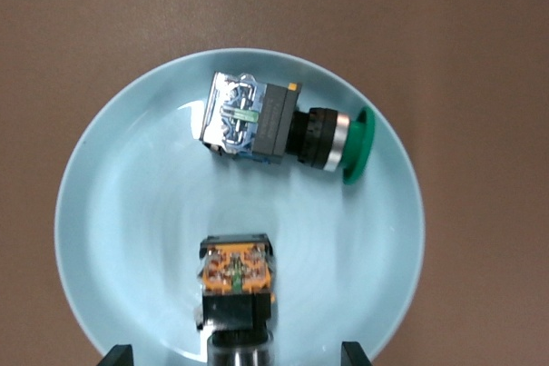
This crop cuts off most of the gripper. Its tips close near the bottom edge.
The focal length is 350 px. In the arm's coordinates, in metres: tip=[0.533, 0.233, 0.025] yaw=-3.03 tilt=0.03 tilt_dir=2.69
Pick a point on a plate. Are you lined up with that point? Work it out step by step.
Plate: at (144, 192)
Spot straight below the gripper: (239, 345)
Offset right in the image ≈ -0.050 m
Offset up in the image ≈ 0.074 m
Image right, in the arm's axes = (cos(yaw), sin(yaw)) = (cos(-3.03), sin(-3.03)) = (-0.994, -0.111)
Image up, in the arm's axes = (-sin(yaw), cos(yaw)) = (0.111, -0.994)
Move = offset right × image right + offset up × image up = -0.050 × (-0.994, -0.111) + 0.074 × (0.111, -0.994) = (0.058, -0.068) m
Target = tip + move = (0.533, 0.233) + (0.058, -0.068) = (0.591, 0.165) m
Distance to move = √(0.058² + (-0.068)²) = 0.089 m
Lined up (within 0.02 m)? 0.089 ≥ 0.02, so no
